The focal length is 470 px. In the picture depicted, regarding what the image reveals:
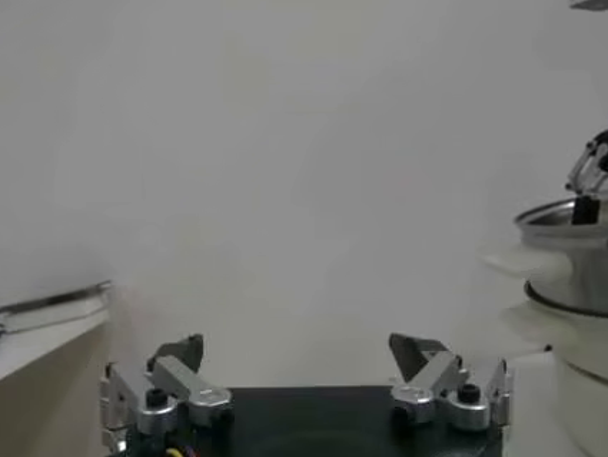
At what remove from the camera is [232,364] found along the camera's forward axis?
0.695 meters

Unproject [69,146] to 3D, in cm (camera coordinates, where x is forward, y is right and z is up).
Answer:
(68.7, -35.5, 12.3)

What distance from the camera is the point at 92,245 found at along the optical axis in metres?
0.692

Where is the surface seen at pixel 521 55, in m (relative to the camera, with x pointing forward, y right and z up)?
(0.665, 0.298, 0.238)

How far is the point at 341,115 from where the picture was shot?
26.58 inches

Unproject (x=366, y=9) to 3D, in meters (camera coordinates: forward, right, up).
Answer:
(0.667, 0.087, 0.307)

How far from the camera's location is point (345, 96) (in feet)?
2.210

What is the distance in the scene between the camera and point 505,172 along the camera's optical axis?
67.3 centimetres

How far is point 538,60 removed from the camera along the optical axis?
0.665 metres

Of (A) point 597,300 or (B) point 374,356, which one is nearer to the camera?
(A) point 597,300

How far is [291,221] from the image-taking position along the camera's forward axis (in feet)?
2.242

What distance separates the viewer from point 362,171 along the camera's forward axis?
678mm

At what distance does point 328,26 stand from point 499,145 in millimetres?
293

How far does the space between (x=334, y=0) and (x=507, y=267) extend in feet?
1.498

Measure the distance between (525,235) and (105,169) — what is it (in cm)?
56.6

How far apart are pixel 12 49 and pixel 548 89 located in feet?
2.569

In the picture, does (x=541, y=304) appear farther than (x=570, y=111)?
No

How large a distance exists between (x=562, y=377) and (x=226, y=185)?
1.541 ft

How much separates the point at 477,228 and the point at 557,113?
18.9 centimetres

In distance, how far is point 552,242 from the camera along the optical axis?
392mm

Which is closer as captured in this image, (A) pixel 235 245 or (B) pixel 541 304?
(B) pixel 541 304
